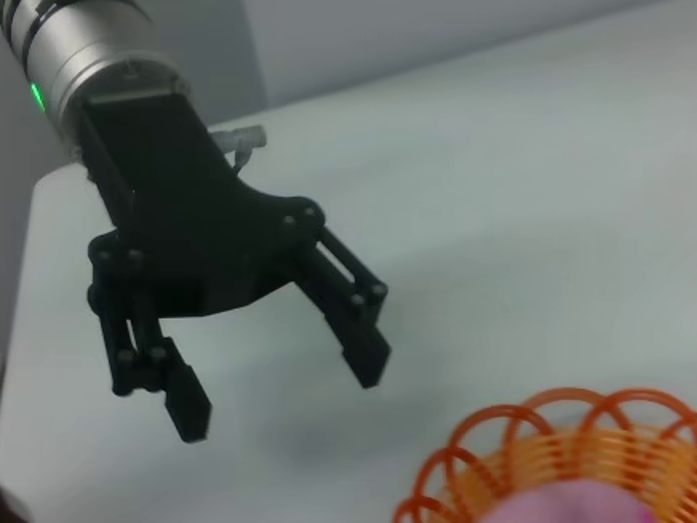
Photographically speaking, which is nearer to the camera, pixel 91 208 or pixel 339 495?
pixel 339 495

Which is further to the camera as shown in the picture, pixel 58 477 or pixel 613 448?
pixel 58 477

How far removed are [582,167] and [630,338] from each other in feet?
0.628

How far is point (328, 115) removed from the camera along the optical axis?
789 mm

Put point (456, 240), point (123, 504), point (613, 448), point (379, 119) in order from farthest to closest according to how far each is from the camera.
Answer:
point (379, 119) → point (456, 240) → point (123, 504) → point (613, 448)

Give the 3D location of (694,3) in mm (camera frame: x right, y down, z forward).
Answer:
(292, -216, 835)

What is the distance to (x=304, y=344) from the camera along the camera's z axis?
19.46 inches

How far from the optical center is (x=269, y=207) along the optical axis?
1.144ft

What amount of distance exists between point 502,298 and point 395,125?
0.274m

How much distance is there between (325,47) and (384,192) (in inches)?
10.63

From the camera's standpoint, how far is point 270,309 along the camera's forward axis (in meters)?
0.534

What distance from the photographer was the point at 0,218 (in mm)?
1210

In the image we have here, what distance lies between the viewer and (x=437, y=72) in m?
0.825

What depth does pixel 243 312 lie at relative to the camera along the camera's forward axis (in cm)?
53.5

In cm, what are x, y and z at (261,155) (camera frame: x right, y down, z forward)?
(-6.6, -8.0, 74.0)

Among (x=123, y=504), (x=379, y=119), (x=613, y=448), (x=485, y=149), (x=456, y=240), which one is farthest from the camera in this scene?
(x=379, y=119)

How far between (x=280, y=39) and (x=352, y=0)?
0.070 meters

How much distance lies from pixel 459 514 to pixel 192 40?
66.1 cm

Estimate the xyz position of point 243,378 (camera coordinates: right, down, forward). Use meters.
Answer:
(-0.052, 0.058, 0.479)

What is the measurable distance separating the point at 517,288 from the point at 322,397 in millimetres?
121

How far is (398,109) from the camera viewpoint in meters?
0.766

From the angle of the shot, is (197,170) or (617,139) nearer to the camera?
(197,170)

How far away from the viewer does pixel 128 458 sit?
17.36 inches
